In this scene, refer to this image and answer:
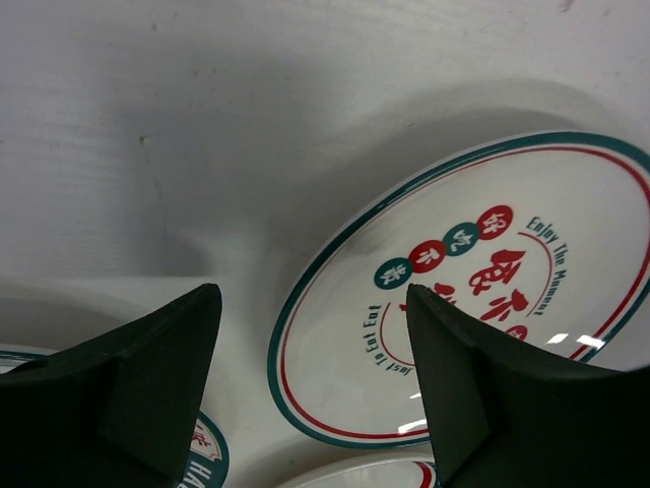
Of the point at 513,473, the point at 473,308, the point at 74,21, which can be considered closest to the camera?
the point at 513,473

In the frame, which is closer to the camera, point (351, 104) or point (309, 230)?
point (351, 104)

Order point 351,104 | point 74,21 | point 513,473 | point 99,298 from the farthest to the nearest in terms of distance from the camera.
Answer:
1. point 99,298
2. point 351,104
3. point 74,21
4. point 513,473

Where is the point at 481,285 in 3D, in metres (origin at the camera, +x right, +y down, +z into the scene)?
(0.076, 0.018, 0.196)

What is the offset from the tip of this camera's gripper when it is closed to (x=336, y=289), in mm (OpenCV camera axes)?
(10, 1, 24)

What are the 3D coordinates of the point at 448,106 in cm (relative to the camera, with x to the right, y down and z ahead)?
(4.1, -4.9, 13.5)

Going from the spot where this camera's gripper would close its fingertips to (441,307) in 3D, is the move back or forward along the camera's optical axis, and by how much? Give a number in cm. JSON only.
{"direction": "back", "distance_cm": 3.4}

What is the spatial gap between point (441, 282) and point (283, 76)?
0.386ft

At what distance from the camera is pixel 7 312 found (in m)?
0.14

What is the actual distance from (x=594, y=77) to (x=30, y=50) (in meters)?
0.18

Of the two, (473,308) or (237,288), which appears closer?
(237,288)

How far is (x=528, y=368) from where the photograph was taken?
70 millimetres

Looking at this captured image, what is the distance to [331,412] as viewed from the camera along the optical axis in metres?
0.22

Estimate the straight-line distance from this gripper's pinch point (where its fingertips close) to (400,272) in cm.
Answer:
4.7

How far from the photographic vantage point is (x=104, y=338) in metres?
0.09

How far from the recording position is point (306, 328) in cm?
18.4

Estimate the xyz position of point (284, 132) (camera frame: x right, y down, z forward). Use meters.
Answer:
(-0.014, -0.037, 0.127)

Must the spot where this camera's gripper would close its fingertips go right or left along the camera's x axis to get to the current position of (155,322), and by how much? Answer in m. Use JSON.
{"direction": "left", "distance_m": 0.039}

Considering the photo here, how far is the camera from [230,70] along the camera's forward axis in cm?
11.2

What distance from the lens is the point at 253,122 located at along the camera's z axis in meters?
0.12

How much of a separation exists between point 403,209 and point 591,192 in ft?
0.30

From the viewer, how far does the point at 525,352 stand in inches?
3.27

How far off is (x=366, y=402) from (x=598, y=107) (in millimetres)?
188

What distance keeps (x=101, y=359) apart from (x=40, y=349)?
3.92 inches

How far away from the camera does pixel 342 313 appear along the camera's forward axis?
18.5 centimetres

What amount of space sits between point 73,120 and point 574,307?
10.06 inches

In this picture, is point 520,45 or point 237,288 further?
point 237,288
